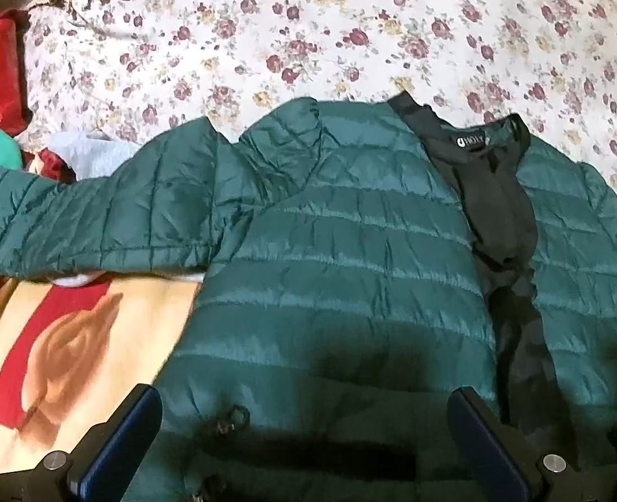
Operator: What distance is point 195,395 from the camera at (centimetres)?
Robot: 16.8 centimetres
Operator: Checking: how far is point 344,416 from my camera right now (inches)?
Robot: 6.4 inches
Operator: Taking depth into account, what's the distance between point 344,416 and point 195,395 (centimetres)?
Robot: 8.2 centimetres
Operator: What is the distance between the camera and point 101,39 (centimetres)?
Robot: 43.1 centimetres
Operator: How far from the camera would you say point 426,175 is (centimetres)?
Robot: 32.1 centimetres
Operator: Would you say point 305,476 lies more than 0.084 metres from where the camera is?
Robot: Yes
